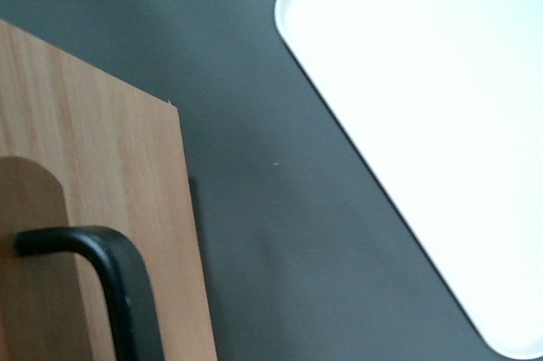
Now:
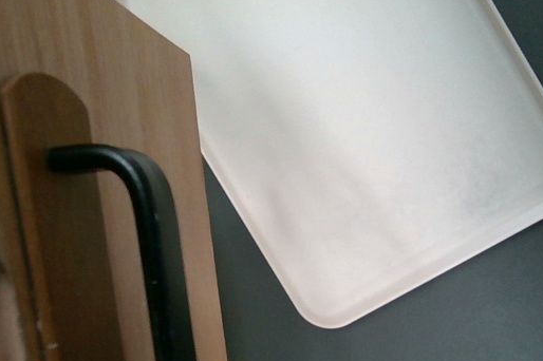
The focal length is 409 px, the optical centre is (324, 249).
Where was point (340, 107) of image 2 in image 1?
[529, 119]
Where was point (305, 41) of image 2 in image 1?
[488, 52]
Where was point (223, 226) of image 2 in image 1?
[391, 252]
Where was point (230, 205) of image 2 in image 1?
[400, 229]
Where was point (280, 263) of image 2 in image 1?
[458, 290]
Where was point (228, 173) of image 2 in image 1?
[399, 195]
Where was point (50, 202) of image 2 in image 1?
moved
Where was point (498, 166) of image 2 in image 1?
out of view
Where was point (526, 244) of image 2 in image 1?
out of view
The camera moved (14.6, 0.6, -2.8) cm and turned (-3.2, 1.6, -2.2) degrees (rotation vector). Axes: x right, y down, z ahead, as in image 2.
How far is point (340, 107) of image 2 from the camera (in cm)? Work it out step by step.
Match in image 1: (529, 119)
Lens distortion: small
With the camera's turn undone = (529, 119) rotated by (3.2, -1.6, 2.2) degrees = (524, 103)
Shift in x = 524 − 340 = 184 px
Pixels from centre = 524 − 324 = 200 px
Depth = (focal length × move right − pixels from centre × move ahead) ÷ shift = (409 × 14.6 − 200 × (-2.8)) ÷ 184 = (5971.4 − (-560)) ÷ 184 = 6531.4 ÷ 184 = 35.5 cm
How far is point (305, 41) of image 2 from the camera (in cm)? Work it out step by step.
Match in image 1: (488, 52)
Lens distortion: small
With the camera's turn undone = (488, 52) rotated by (3.2, -1.6, 2.2) degrees = (487, 32)
Shift in x = 487 − 305 = 182 px
Pixels from centre = 487 − 324 = 163 px
Depth = (focal length × move right − pixels from centre × move ahead) ÷ shift = (409 × 14.6 − 163 × (-2.8)) ÷ 182 = (5971.4 − (-456.4)) ÷ 182 = 6427.8 ÷ 182 = 35.3 cm
